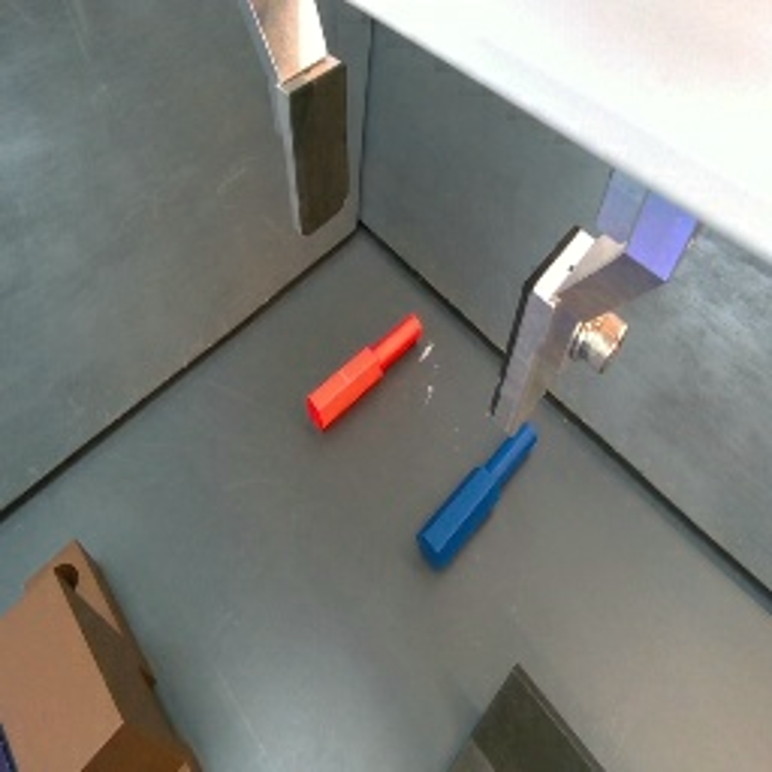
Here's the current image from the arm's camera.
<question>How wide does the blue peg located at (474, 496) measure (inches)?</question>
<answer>0.9 inches</answer>
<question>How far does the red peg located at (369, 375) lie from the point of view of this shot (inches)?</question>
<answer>13.5 inches</answer>
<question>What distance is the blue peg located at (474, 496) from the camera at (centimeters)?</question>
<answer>29.4 centimeters</answer>
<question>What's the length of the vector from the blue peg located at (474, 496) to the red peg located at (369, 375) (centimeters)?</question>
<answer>10.1 centimeters</answer>
